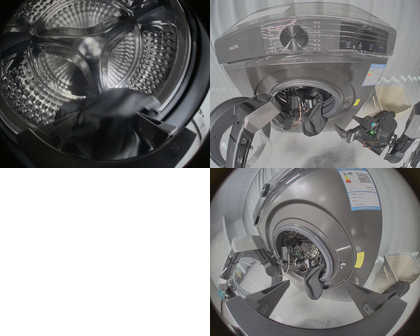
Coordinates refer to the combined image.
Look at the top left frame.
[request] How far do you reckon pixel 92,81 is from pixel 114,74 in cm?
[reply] Approx. 11.3 centimeters.
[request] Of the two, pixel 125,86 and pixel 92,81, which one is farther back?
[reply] Pixel 125,86.
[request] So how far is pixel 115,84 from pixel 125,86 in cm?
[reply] Approx. 5.8 centimeters.
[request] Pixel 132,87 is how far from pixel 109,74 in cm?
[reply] Approx. 13.6 centimeters.
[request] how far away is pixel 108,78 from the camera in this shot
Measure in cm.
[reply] Approx. 27.1 centimeters.
